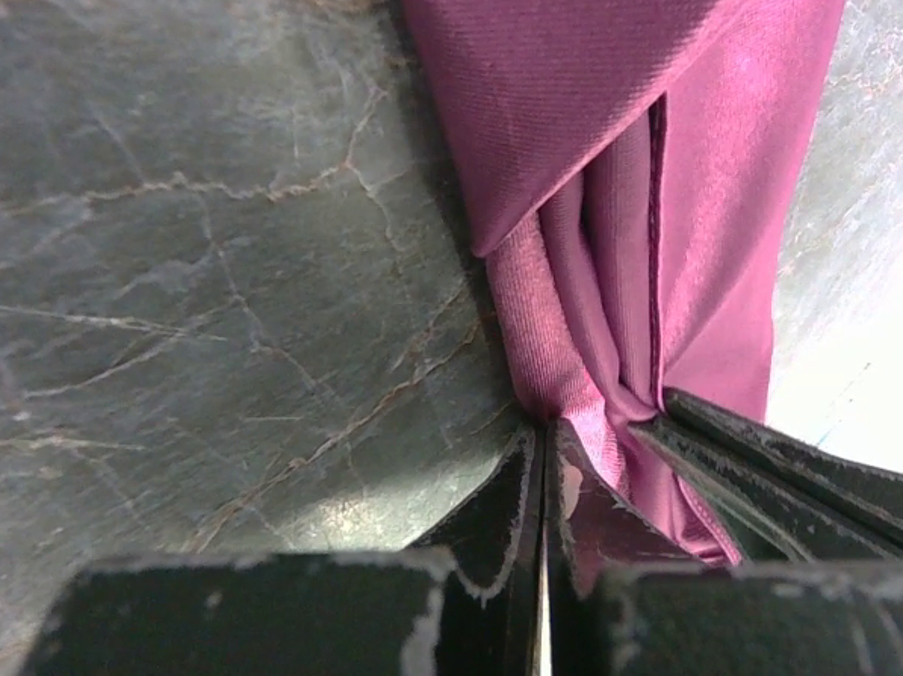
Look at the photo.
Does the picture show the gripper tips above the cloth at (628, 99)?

No.

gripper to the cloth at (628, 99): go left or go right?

For the cloth, it's right.

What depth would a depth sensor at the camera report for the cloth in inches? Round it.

3in or so.

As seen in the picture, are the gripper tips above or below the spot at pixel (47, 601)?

The gripper tips appear above the spot at pixel (47, 601) in the picture.

